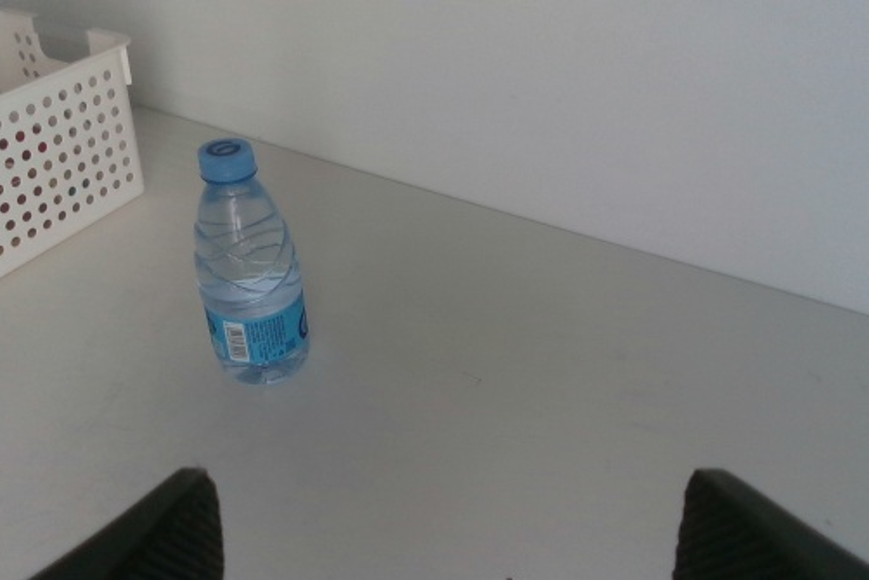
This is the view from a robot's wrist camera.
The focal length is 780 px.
1. Is the bottle found on the right side of the jaws from the camera's view?
no
2. Along the approach vector, what's the offset from the TCP to the bottle in centimetres? No need to be exact.
36
